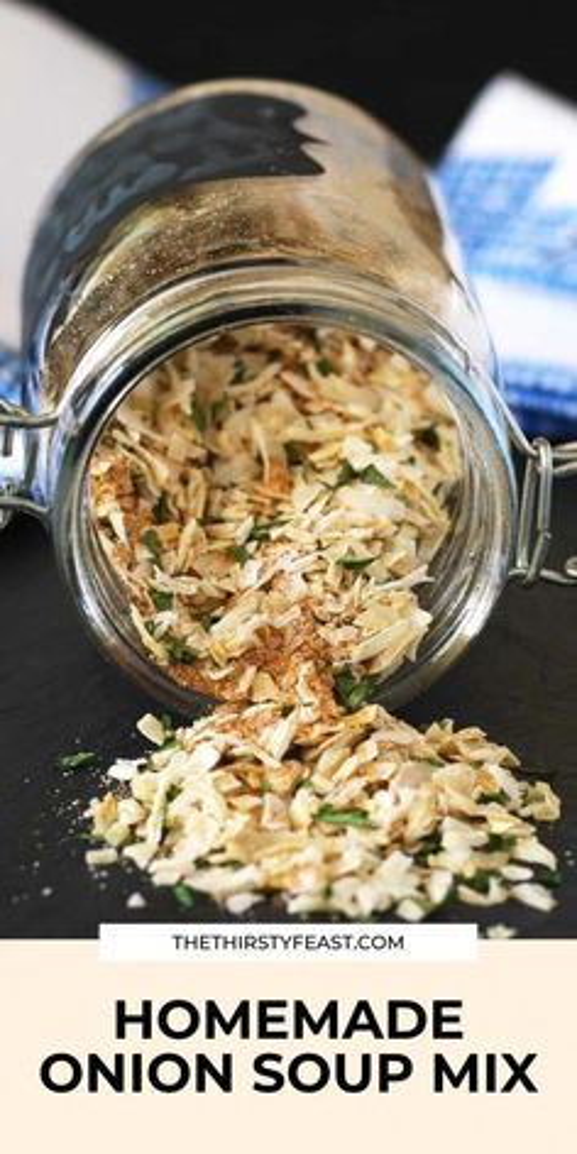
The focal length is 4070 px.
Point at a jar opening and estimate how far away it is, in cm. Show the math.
Location: (292, 517)
Edges: (86, 541), (492, 492)
Size in the image = sqrt((492 - 86)**2 + (541 - 492)**2) = 409 px
Physical size ~ 7.8 cm
Distance = focal length * physical size / size in the image = 4070 * 7.8 / 409 = 77.6 cm
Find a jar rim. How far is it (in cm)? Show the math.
Location: (284, 304)
Edges: (64, 402), (514, 485)
Size in the image = sqrt((514 - 64)**2 + (485 - 402)**2) = 458 px
Physical size ~ 8.3 cm
Distance = focal length * physical size / size in the image = 4070 * 8.3 / 458 = 73.8 cm
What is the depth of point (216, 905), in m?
0.73
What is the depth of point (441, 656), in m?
0.77
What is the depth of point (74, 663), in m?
0.81
